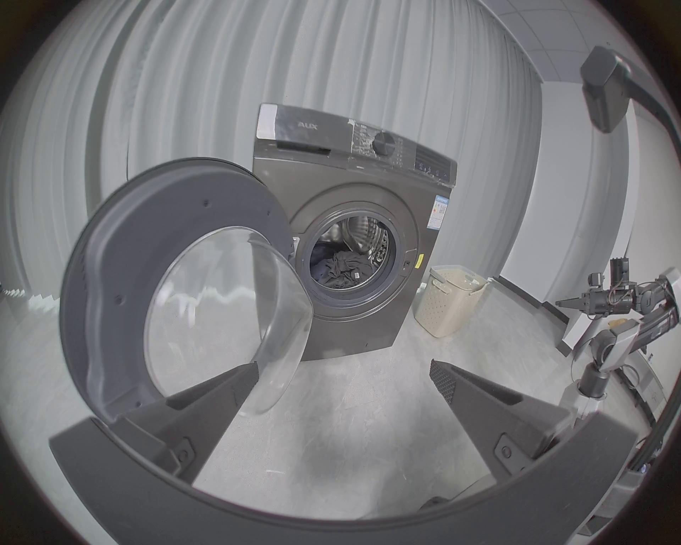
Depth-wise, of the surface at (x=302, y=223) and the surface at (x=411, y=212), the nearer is the surface at (x=302, y=223).
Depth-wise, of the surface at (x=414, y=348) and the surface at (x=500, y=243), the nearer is the surface at (x=414, y=348).
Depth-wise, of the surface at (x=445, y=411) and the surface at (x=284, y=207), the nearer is the surface at (x=284, y=207).
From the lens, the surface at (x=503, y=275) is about 196 centimetres away.
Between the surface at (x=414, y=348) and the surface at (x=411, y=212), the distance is 71 centimetres.
